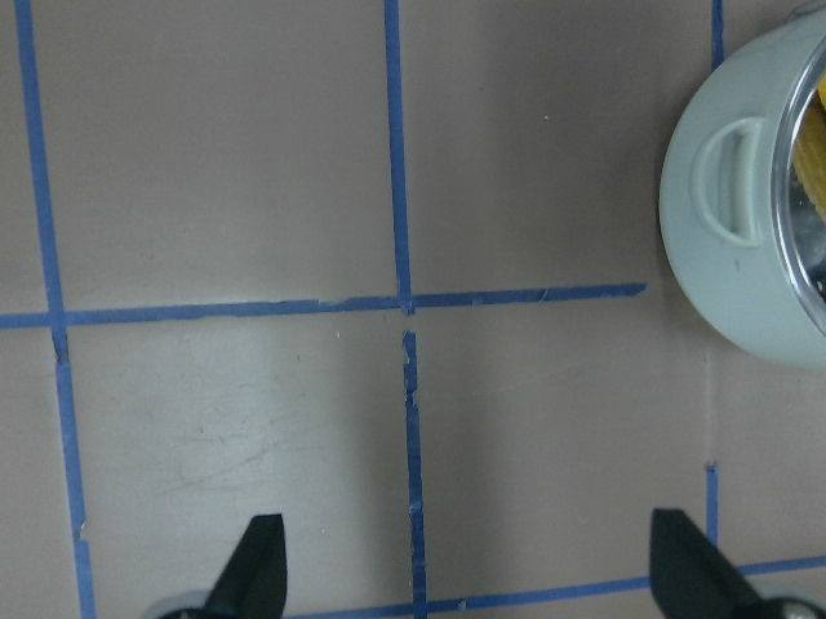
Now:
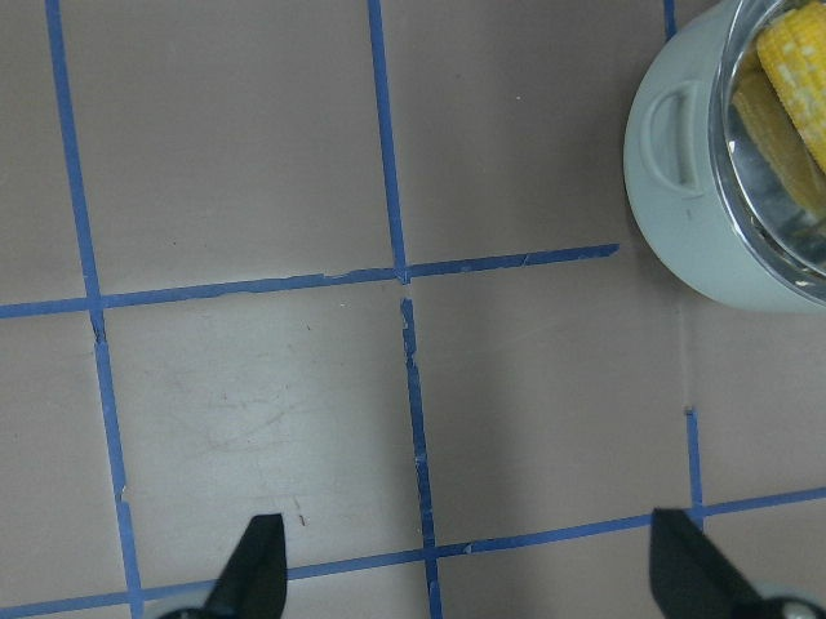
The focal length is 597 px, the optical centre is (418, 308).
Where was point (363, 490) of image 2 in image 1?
[349, 538]
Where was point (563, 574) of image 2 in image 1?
out of view
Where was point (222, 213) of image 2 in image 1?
[208, 225]
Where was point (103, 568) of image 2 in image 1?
[57, 611]
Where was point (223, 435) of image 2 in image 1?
[197, 472]
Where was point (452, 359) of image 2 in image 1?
[456, 399]
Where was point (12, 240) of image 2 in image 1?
out of view
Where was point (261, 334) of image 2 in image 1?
[245, 363]
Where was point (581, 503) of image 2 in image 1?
[586, 561]
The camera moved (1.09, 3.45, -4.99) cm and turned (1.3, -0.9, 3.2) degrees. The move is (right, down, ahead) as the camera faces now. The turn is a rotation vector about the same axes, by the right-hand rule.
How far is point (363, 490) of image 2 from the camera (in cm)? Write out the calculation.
Match in image 1: (349, 538)
Lens distortion: small
Corrected for the turn = (349, 538) rotated by (-1.3, 0.9, -3.2) degrees = (371, 557)
Disparity in y = 557 - 490 = 67 px
Pixels from centre = 557 - 308 = 249 px
Depth = (focal length * move down - pixels from centre * move ahead) / disparity = (597 * 3.45 - 249 * (-4.99)) / 67 = (2059.65 - (-1242.51)) / 67 = 3302.16 / 67 = 49.3 cm
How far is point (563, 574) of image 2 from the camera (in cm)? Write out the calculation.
Match in image 1: out of view, so can't triangulate
Depth ≈ 52.1 cm
